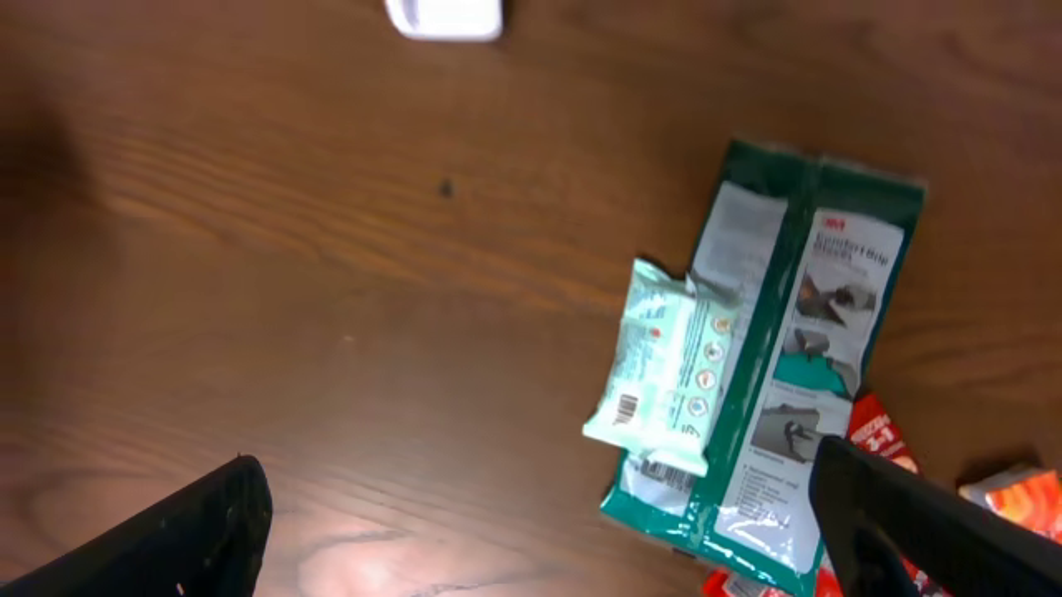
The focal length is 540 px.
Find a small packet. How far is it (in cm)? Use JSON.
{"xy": [654, 415], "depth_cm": 36.2}
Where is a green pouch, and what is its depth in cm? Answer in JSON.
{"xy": [808, 229], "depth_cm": 38.4}
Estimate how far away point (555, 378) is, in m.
0.40
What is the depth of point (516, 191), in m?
0.42
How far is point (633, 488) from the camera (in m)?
0.37
